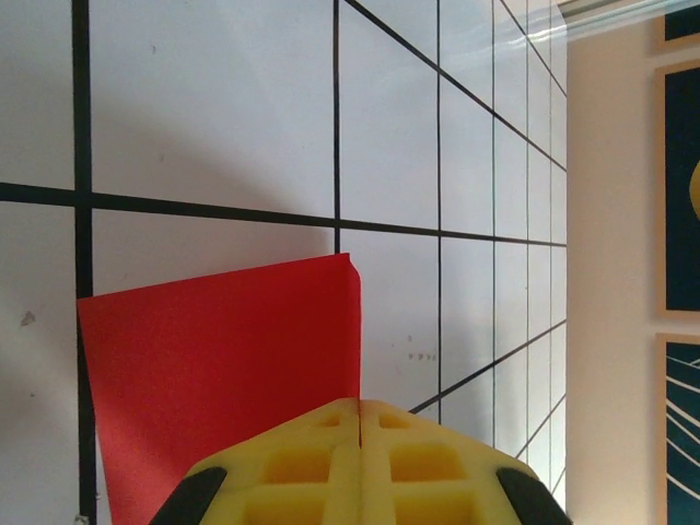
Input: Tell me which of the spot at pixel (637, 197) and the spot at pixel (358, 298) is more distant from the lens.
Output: spot at pixel (637, 197)
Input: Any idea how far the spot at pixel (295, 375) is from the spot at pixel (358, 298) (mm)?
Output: 48
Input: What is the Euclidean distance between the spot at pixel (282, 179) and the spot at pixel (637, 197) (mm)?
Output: 588
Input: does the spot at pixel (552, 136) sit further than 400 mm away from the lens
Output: yes
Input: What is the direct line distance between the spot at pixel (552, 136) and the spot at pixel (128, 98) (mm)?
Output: 510
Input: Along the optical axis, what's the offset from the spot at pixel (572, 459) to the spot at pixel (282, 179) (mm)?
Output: -460
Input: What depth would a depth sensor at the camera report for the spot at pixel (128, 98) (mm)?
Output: 114
